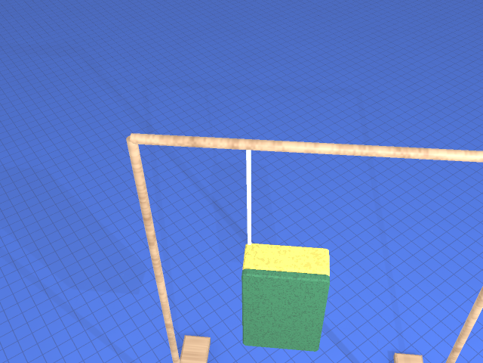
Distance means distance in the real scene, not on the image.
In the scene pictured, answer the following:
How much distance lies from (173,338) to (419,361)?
0.289 m

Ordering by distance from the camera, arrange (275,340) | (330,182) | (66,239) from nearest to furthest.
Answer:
(275,340) → (66,239) → (330,182)

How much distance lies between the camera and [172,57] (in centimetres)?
110.5

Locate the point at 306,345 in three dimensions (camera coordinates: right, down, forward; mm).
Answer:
(49, 124, 400)

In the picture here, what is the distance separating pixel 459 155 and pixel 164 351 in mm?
432

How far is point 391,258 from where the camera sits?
703mm

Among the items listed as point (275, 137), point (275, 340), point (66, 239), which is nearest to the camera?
point (275, 340)

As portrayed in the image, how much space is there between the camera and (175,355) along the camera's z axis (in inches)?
18.90

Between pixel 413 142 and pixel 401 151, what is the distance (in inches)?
24.34

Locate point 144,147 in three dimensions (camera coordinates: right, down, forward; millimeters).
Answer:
(-163, -56, 884)

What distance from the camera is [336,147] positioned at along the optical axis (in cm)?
30.1

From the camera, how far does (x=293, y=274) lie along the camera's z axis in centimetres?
34.8

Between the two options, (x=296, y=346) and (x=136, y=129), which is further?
(x=136, y=129)

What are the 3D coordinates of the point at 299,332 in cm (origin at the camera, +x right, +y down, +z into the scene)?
(4.3, 11.1, 38.8)

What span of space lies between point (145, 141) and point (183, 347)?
357mm

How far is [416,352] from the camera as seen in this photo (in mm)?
602

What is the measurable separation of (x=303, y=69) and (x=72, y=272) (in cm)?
60.8

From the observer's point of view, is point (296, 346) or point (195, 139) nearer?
point (195, 139)

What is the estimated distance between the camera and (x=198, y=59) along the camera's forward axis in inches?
43.16

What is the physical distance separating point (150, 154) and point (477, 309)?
0.598 metres

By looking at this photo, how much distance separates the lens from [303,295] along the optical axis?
0.357 metres

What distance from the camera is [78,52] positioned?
1.126 metres
